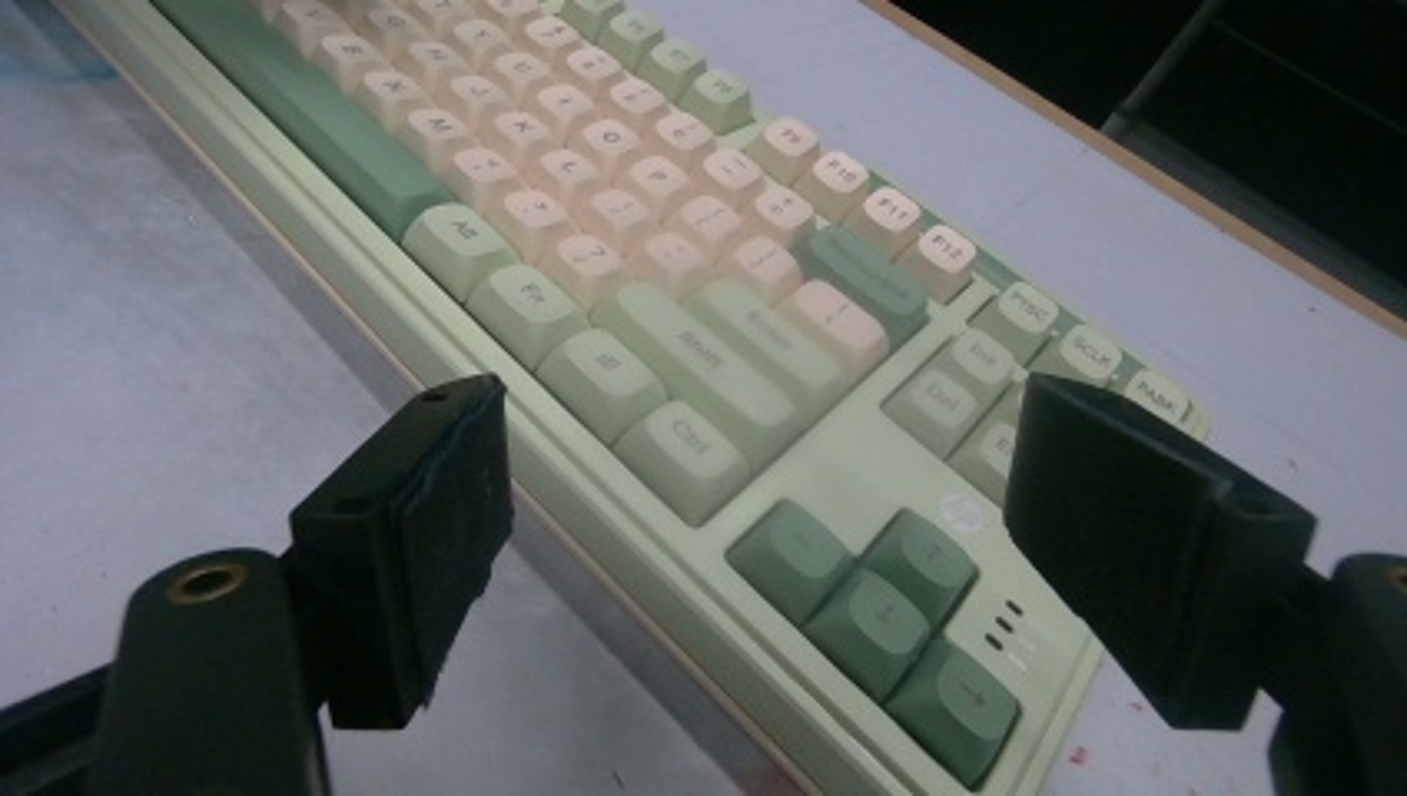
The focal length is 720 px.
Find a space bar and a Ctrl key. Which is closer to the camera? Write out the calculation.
Space bar: pixel (360, 157), depth ≈ 16.6 cm
Ctrl key: pixel (675, 452), depth ≈ 13.9 cm
Depths: 13.9 < 16.6
Closer: Ctrl key
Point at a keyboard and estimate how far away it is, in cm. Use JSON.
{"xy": [589, 230], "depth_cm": 17.8}
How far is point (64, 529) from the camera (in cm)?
12.5
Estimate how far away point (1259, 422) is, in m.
0.263
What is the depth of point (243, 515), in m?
0.135
